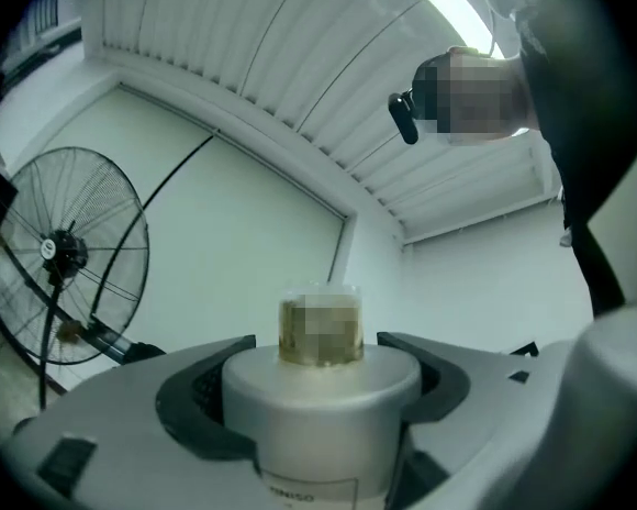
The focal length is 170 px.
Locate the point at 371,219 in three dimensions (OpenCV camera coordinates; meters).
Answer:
(0.687, -0.460, 2.053)

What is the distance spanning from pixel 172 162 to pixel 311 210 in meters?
1.522

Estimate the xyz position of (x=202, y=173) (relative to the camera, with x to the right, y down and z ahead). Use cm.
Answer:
(-108.9, -76.7, 127.1)

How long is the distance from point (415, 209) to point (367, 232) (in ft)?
2.724

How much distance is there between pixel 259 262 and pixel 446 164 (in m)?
2.141

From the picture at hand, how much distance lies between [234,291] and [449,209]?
8.727 ft

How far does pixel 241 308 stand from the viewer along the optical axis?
123.4 centimetres

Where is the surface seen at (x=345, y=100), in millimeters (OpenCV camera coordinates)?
(249, -1411, 1169)

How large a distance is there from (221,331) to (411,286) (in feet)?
7.501

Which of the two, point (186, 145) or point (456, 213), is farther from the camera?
point (456, 213)

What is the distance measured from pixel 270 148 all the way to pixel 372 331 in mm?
2199

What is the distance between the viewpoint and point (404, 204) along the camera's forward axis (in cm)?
206.0

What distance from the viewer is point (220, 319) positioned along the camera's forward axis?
3.692 feet

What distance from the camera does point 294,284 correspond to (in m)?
1.544

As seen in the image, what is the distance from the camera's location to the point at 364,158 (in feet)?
5.465

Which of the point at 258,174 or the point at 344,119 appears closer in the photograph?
the point at 344,119

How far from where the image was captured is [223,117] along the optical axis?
1248 millimetres

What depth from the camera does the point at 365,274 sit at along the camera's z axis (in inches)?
69.81

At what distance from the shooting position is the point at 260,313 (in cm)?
130.8

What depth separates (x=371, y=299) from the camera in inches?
68.37

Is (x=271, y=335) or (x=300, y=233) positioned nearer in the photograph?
(x=271, y=335)
